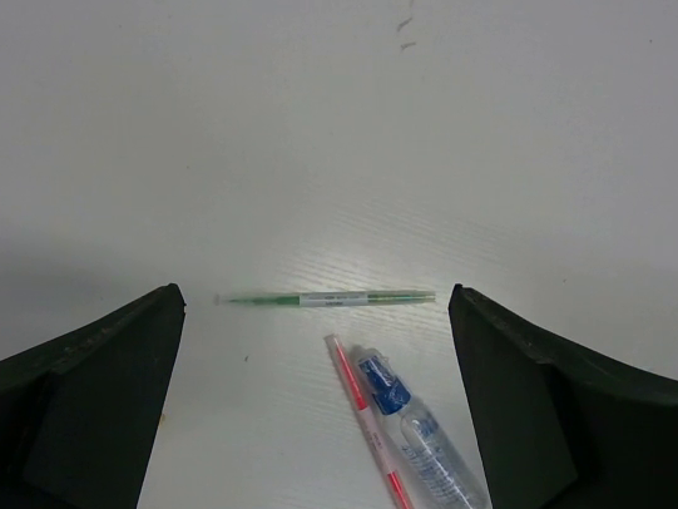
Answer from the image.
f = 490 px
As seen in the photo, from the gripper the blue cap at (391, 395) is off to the right.
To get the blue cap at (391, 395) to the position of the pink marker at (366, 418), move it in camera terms 2 centimetres left, 2 centimetres down and 1 centimetre forward.
